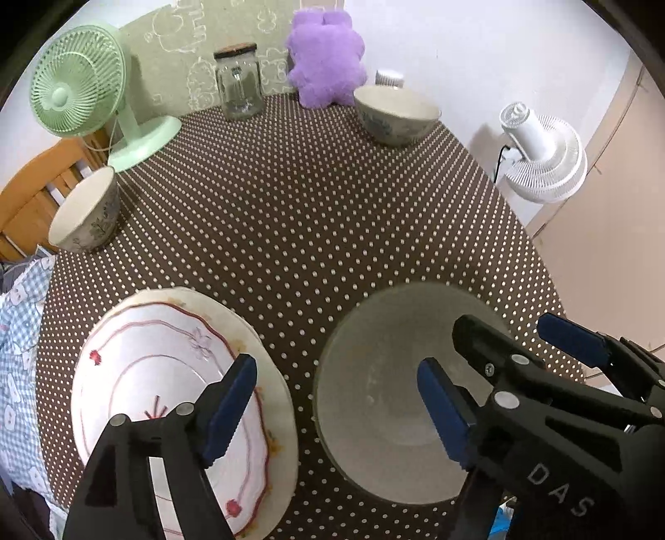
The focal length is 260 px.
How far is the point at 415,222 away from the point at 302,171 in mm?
148

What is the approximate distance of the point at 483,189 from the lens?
303 mm

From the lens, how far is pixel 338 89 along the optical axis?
13.39 inches

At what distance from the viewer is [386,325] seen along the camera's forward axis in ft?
0.45

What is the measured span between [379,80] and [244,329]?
0.48 meters

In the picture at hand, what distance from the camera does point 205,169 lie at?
0.948 ft

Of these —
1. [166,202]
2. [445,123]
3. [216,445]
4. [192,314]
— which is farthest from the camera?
[445,123]

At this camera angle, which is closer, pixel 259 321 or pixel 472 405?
pixel 472 405

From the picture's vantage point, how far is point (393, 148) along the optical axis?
325mm

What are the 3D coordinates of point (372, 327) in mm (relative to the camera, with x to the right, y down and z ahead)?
(20, 21, 134)

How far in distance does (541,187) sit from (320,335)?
0.65 meters

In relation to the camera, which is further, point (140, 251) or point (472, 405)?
point (140, 251)

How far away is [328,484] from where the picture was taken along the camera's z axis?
14.9 centimetres

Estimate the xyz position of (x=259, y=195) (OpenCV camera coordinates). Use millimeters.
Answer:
(-85, -106, 266)

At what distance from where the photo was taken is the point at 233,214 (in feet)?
0.83

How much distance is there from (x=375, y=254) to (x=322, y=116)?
0.953 feet

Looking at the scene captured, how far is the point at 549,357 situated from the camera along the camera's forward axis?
19.8 cm

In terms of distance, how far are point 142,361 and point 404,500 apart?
0.639 ft

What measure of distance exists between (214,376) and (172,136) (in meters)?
0.44

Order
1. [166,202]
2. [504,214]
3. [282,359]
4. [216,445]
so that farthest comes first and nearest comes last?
[504,214], [166,202], [282,359], [216,445]

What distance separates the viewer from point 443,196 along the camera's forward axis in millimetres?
287

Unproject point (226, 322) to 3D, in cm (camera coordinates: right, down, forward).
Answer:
(-7.1, 2.2, 15.7)

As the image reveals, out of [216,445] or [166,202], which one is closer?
[216,445]
